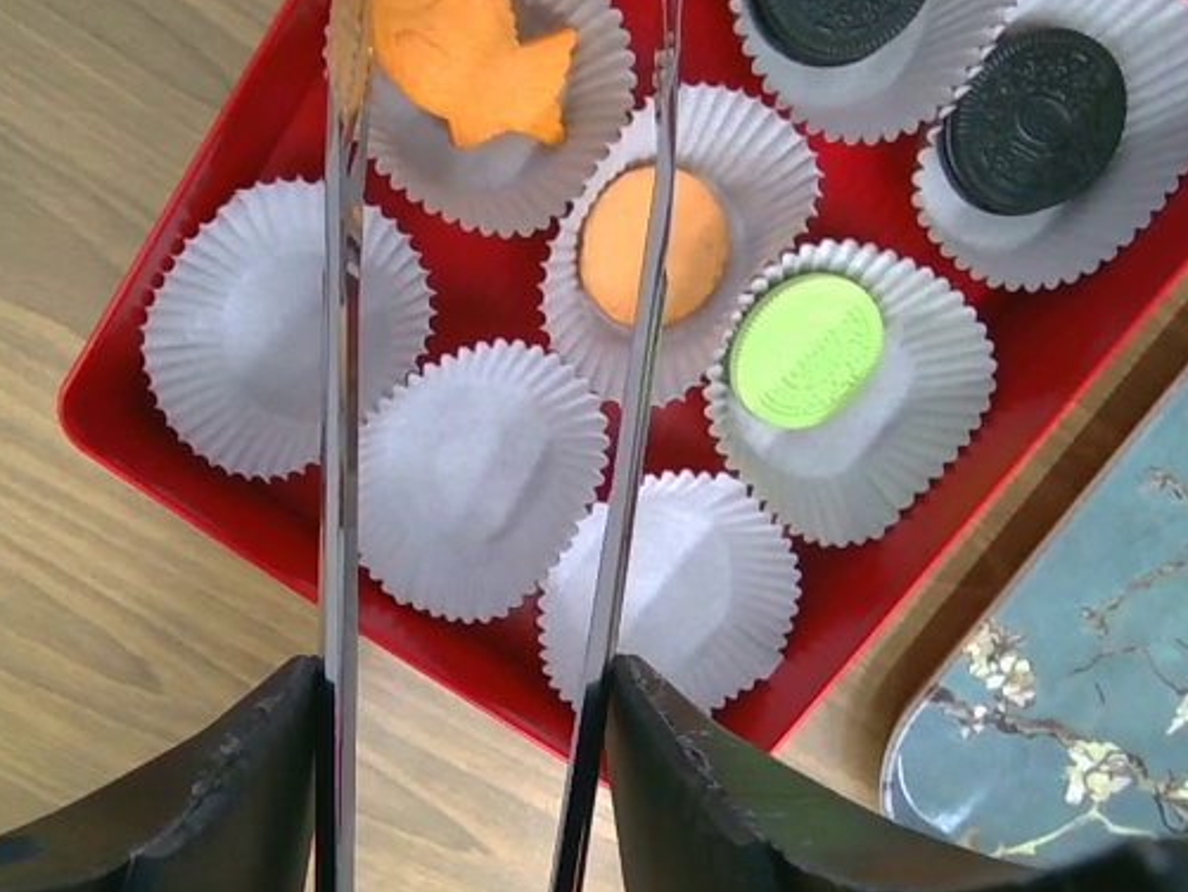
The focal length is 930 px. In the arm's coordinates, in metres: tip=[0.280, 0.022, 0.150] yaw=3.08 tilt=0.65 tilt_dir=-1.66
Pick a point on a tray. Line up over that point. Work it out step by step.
Tray: at (1065, 736)
Going straight down, the gripper lands at: (461, 530)
Error right in the picture ≈ 0.200 m
Error up in the picture ≈ -0.077 m
Picture right, in the arm's axes = (cos(yaw), sin(yaw)) = (cos(3.08), sin(3.08)) = (-0.998, 0.062)
Picture up, in the arm's axes = (-sin(yaw), cos(yaw)) = (-0.062, -0.998)
Move = error right × picture right + error up × picture up = 0.200 × (-0.998, 0.062) + (-0.077) × (-0.062, -0.998) = (-0.195, 0.089) m
Goal = tip + move = (0.280, 0.022) + (-0.195, 0.089) = (0.085, 0.111) m
Length of the move = √((-0.195)² + 0.089²) = 0.214 m
Lined up before the move (within 0.02 m)? 0.214 ≥ 0.02, so no
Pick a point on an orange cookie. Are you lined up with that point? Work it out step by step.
Orange cookie: at (449, 48)
Going straight down, the gripper lands at: (461, 530)
Error right in the picture ≈ -0.002 m
Error up in the picture ≈ 0.125 m
Picture right, in the arm's axes = (cos(yaw), sin(yaw)) = (cos(3.08), sin(3.08)) = (-0.998, 0.062)
Picture up, in the arm's axes = (-sin(yaw), cos(yaw)) = (-0.062, -0.998)
Move = error right × picture right + error up × picture up = -0.002 × (-0.998, 0.062) + 0.125 × (-0.062, -0.998) = (-0.006, -0.125) m
Goal = tip + move = (0.280, 0.022) + (-0.006, -0.125) = (0.274, -0.103) m
Length of the move = √((-0.006)² + (-0.125)²) = 0.125 m
Lined up (within 0.02 m)? 0.125 ≥ 0.02, so no
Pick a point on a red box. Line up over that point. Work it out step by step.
Red box: at (1054, 335)
Going straight down, the gripper lands at: (461, 530)
Error right in the picture ≈ 0.158 m
Error up in the picture ≈ 0.053 m
Picture right, in the arm's axes = (cos(yaw), sin(yaw)) = (cos(3.08), sin(3.08)) = (-0.998, 0.062)
Picture up, in the arm's axes = (-sin(yaw), cos(yaw)) = (-0.062, -0.998)
Move = error right × picture right + error up × picture up = 0.158 × (-0.998, 0.062) + 0.053 × (-0.062, -0.998) = (-0.161, -0.043) m
Goal = tip + move = (0.280, 0.022) + (-0.161, -0.043) = (0.119, -0.021) m
Length of the move = √((-0.161)² + (-0.043)²) = 0.167 m
Lined up before the move (within 0.02 m)? 0.167 ≥ 0.02, so no
